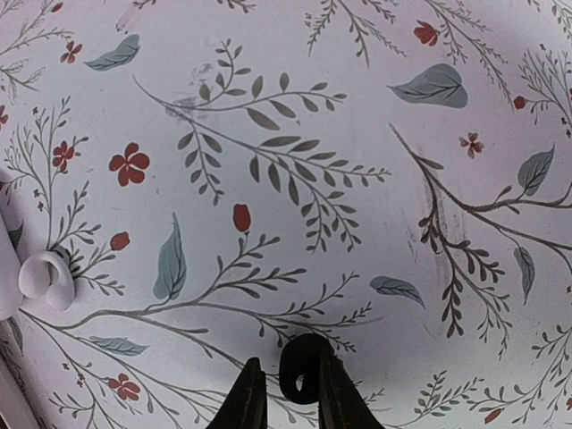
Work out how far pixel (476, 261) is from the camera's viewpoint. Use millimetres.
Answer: 104 mm.
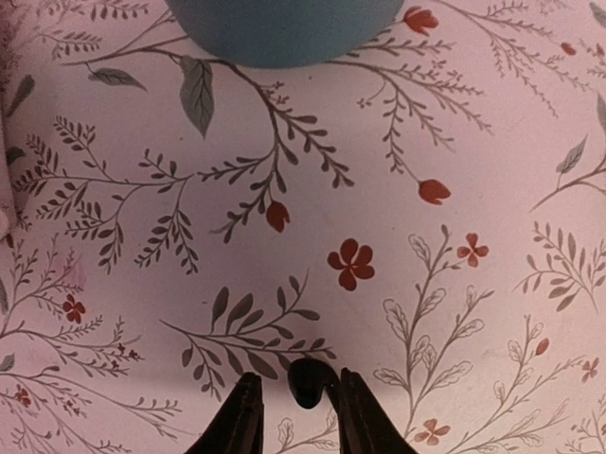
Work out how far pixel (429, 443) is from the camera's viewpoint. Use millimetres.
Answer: 104 mm.
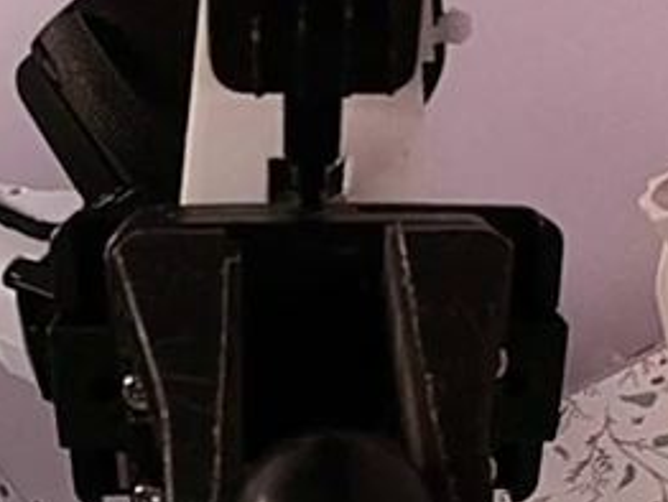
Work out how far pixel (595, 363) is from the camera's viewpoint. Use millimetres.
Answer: 768 mm.
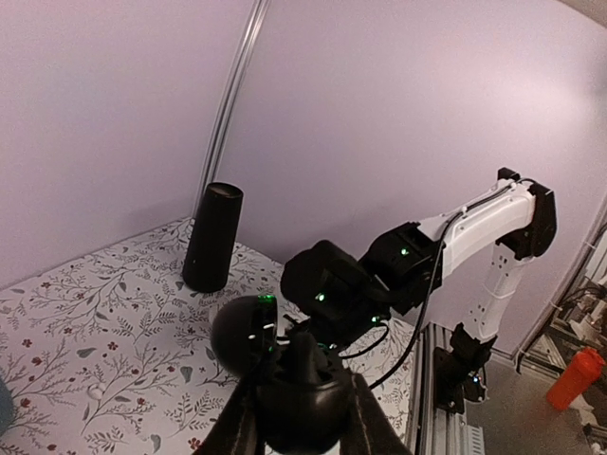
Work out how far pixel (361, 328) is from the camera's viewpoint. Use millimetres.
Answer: 342 mm.
